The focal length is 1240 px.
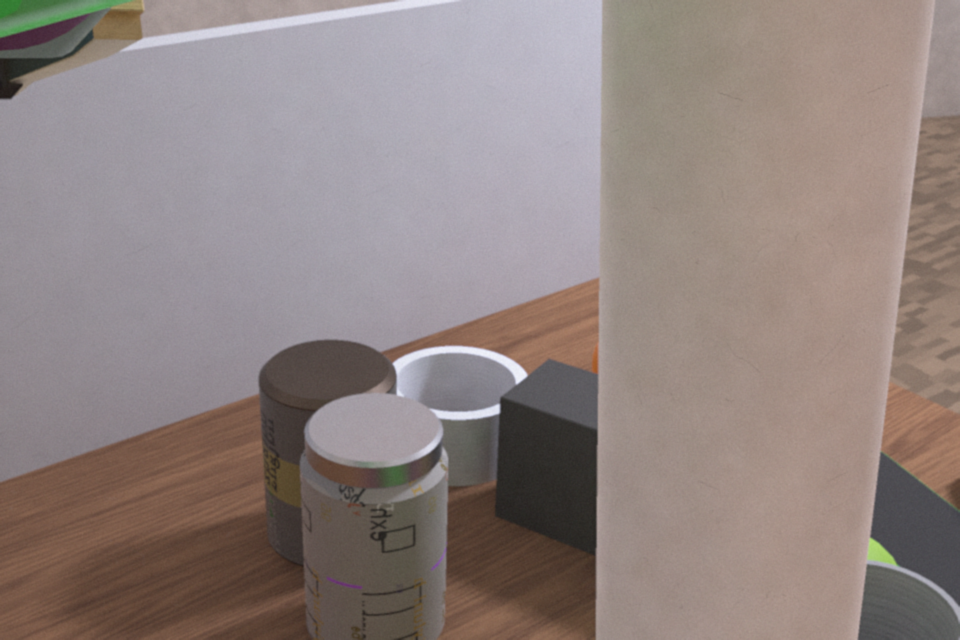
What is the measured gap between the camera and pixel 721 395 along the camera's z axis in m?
0.321

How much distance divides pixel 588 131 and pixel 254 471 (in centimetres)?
38.5

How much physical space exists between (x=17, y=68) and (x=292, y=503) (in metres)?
0.293

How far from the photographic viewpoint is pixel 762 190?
0.296 metres

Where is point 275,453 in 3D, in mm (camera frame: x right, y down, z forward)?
(-109, 71, 662)

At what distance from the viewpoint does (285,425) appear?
64.8cm

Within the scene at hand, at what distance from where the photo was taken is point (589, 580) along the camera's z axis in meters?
0.688

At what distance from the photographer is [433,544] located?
601 millimetres

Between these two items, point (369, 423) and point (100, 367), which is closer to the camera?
point (369, 423)

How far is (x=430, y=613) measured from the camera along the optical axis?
61.9cm

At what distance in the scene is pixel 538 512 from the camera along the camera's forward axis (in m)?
0.718

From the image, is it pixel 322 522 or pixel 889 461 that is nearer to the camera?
pixel 322 522

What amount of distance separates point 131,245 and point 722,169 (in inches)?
20.84

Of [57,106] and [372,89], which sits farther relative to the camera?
[372,89]

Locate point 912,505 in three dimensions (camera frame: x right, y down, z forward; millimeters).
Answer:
(260, 111, 747)

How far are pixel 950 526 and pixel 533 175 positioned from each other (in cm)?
39.8

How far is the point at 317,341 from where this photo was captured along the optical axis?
2.281 ft
